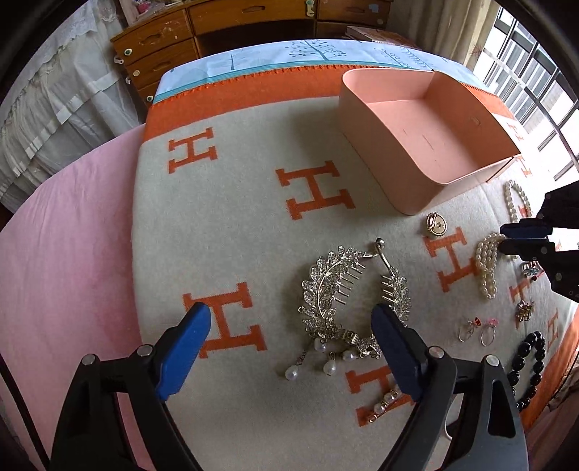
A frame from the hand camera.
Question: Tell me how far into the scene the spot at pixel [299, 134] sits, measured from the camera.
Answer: 0.16 meters

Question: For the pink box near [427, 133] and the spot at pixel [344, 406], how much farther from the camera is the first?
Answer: 0.06 meters

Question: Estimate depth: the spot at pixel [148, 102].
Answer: 0.74 meters

